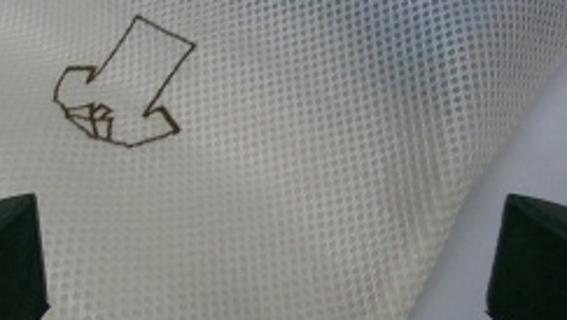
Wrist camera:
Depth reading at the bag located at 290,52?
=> 22.7 cm
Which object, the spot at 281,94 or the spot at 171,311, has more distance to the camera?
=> the spot at 281,94
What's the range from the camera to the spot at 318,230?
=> 19.7 cm
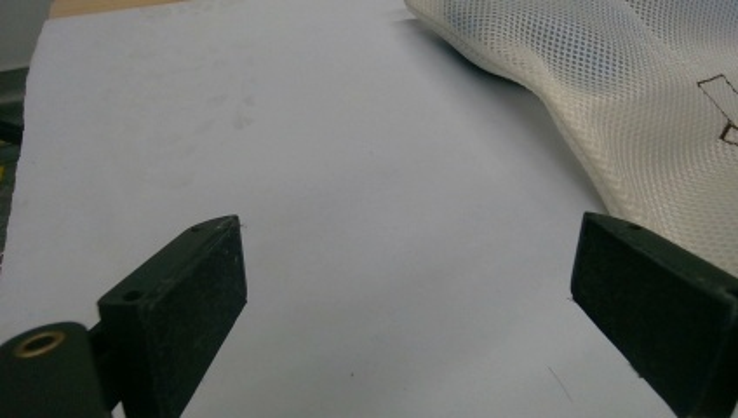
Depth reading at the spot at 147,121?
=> 23.6 cm
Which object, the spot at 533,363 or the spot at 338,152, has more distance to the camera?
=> the spot at 338,152
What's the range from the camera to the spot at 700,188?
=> 20.5 cm
